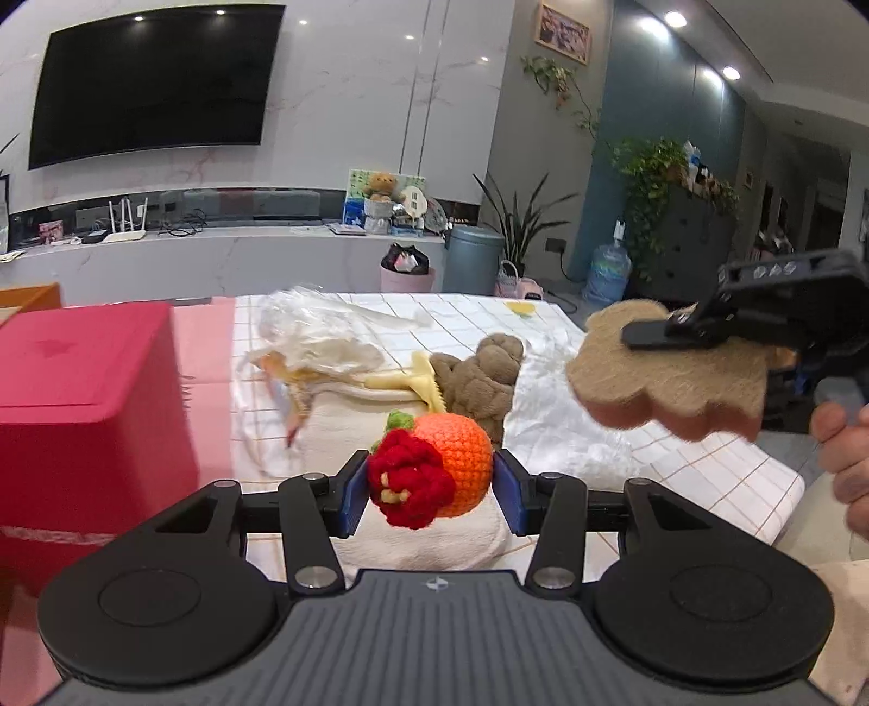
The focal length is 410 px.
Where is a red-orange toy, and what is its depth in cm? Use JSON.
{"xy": [429, 469], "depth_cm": 12.0}
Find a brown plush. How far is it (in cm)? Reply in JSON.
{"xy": [478, 385], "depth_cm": 31.0}
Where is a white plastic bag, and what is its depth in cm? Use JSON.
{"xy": [550, 432], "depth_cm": 30.1}
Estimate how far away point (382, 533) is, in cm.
21.9
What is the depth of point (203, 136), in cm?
131.3
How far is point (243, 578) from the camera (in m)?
0.057
